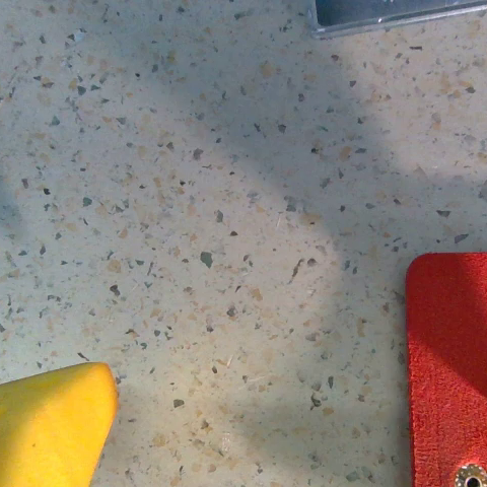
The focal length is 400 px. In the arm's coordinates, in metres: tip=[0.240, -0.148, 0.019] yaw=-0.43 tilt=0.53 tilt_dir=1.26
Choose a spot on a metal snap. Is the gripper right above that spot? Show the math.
Metal snap: pixel (473, 473)
Where the gripper would land: (311, 375)
Offset right in the picture ~ 0.040 m
Offset up in the picture ~ -0.021 m
Picture right, in the arm's axes = (cos(yaw), sin(yaw)) = (cos(-0.43), sin(-0.43)) = (0.909, -0.417)
Picture up, in the arm's axes = (-sin(yaw), cos(yaw)) = (0.417, 0.909)
Move = offset right * picture right + offset up * picture up = 0.040 * (0.909, -0.417) + (-0.021) * (0.417, 0.909) = (0.028, -0.036) m
New position = tip + move = (0.240, -0.148) + (0.028, -0.036) = (0.268, -0.184) m
Distance to move = sqrt(0.028**2 + (-0.036)**2) = 0.046 m
Lined up (within 0.02 m)? 0.046 >= 0.02, so no
